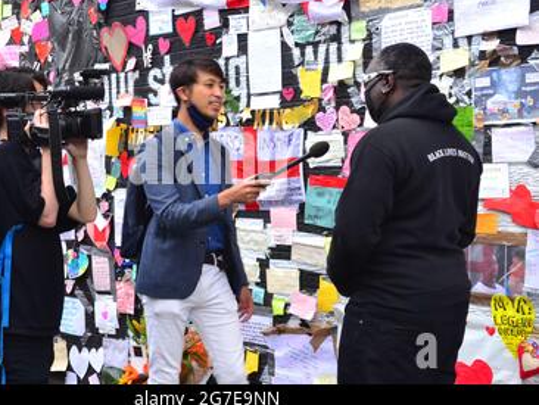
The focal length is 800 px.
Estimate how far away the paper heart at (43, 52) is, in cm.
593.0
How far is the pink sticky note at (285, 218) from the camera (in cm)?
455.9
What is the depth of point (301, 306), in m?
4.434
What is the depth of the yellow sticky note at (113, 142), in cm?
546.5
